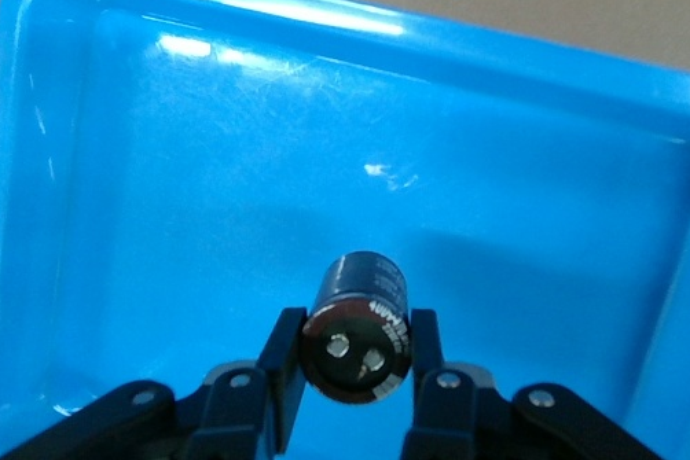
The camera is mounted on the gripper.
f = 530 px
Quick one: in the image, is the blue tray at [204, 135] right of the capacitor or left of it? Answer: left
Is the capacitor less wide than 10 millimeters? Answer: no
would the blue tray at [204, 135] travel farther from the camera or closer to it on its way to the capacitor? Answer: closer
